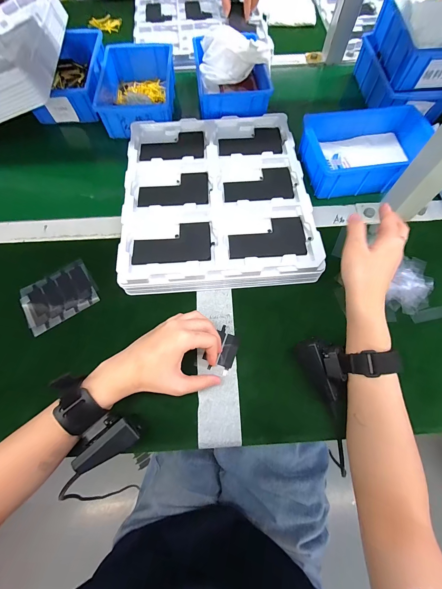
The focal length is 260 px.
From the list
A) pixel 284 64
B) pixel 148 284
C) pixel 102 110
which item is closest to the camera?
pixel 148 284

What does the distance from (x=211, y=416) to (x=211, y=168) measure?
36.2 centimetres

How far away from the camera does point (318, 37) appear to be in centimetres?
63.7

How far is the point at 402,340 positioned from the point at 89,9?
1.082 meters

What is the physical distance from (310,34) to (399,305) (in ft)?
2.344

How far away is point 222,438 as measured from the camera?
302mm

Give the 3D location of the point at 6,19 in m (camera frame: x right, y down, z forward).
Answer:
(-0.406, -0.521, 0.491)

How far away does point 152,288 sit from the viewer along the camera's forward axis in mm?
358

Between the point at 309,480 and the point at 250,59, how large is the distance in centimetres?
74.8

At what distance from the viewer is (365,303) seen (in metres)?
0.273

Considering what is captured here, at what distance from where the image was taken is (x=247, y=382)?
32.5cm

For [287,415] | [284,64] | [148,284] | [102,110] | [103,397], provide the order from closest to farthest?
[103,397] → [287,415] → [148,284] → [102,110] → [284,64]

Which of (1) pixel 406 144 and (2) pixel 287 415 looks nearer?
(2) pixel 287 415

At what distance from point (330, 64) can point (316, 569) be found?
3.183 feet

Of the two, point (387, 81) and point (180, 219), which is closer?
point (180, 219)

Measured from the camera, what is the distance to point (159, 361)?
0.274 m

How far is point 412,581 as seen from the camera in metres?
0.213

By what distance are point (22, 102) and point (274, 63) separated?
1.771 ft

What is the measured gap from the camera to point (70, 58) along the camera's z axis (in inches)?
22.14

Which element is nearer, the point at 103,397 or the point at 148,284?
the point at 103,397

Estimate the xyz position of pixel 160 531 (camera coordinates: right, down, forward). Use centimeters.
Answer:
(-8.5, 33.3, 36.4)

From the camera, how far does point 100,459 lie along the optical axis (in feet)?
0.886

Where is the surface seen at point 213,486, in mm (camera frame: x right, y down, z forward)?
(-13, 329, 445)
